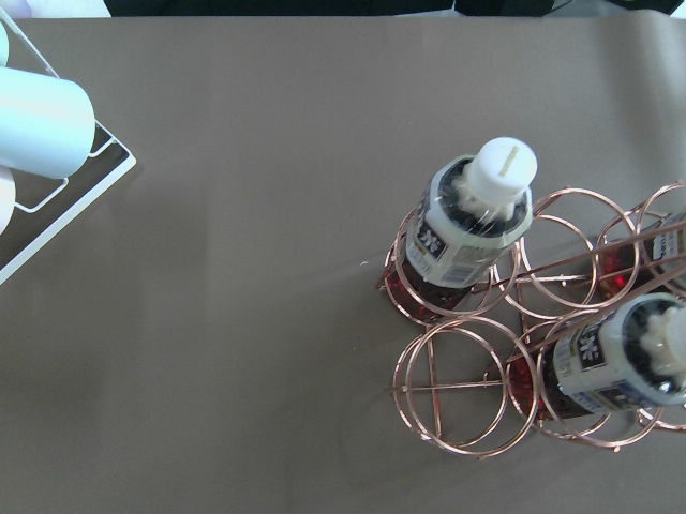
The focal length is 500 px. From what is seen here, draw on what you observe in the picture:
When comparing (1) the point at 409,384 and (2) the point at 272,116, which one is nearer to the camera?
(1) the point at 409,384

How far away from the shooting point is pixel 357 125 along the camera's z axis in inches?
19.41

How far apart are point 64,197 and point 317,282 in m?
0.244

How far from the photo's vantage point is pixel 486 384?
42.9 cm

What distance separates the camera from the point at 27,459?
0.399m

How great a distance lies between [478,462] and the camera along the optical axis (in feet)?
1.358

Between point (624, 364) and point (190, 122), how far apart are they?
41.7 cm

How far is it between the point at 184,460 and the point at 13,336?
0.183m

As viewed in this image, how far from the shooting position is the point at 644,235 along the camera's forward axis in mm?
370

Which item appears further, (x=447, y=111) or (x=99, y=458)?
(x=447, y=111)

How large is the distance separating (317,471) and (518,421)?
0.174 m

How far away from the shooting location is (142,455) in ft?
1.324

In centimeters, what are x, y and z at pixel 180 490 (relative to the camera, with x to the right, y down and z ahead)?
(-13.0, 18.5, 39.8)

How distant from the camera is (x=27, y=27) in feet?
1.657

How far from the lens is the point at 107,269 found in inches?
17.47

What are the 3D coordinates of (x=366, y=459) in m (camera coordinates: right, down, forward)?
(0.019, 0.165, 0.411)
